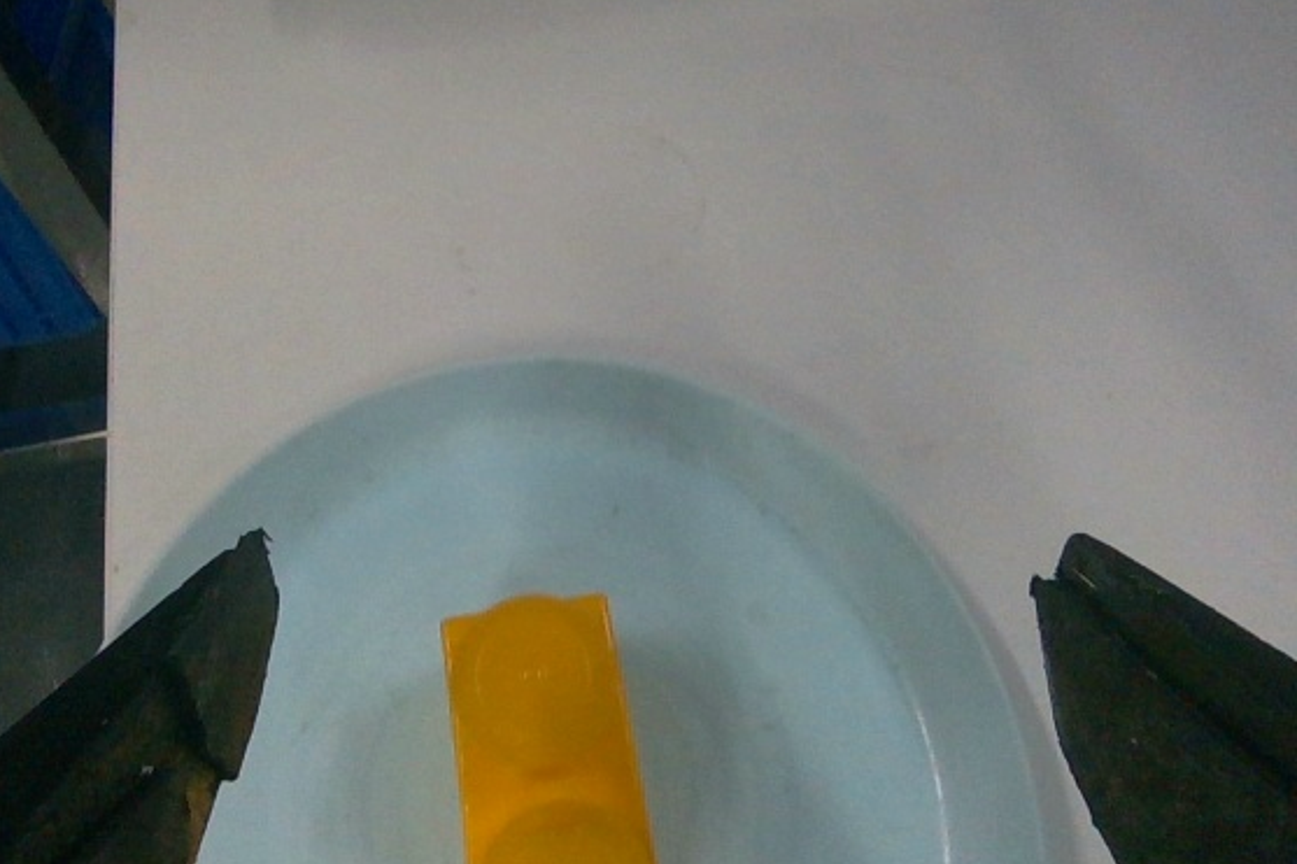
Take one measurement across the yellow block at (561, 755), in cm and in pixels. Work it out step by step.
Physical size ≈ 2.8 cm
Endpoints: (458, 767), (634, 748)
Size in pixels = √((634 - 458)² + (767 - 748)²) = 177 px
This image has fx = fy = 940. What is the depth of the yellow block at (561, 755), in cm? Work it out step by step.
Distance from the camera = focal length · physical size / size in pixels = 940 · 2.8 / 177 = 14.9 cm
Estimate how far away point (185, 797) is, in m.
0.082
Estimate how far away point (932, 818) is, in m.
0.182
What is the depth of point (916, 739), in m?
0.189
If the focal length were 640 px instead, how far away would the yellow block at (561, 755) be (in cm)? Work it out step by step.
Distance from the camera = focal length · physical size / size in pixels = 640 · 2.8 / 177 = 10.1 cm
